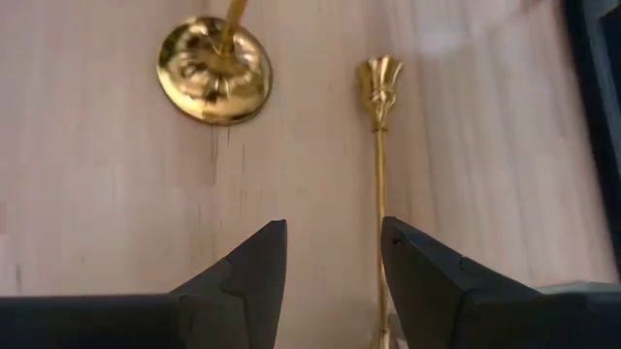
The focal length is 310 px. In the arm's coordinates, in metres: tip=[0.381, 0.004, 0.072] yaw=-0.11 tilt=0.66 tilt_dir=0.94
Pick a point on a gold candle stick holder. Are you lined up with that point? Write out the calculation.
Gold candle stick holder: pixel (379, 154)
Where the gripper would land if lowered straight down: (273, 232)
Gap right in the image ≈ 0.074 m
Gap up in the image ≈ 0.055 m
Image right, in the arm's axes = (cos(yaw), sin(yaw)) = (cos(-0.11), sin(-0.11)) = (0.994, -0.110)
Image up, in the arm's axes = (-sin(yaw), cos(yaw)) = (0.110, 0.994)
Move = gap right × image right + gap up × image up = 0.074 × (0.994, -0.110) + 0.055 × (0.110, 0.994) = (0.080, 0.047) m
Goal = tip + move = (0.381, 0.004) + (0.080, 0.047) = (0.461, 0.051) m
Distance to move = √(0.080² + 0.047²) = 0.093 m
Lined up (within 0.02 m)? 0.093 ≥ 0.02, so no
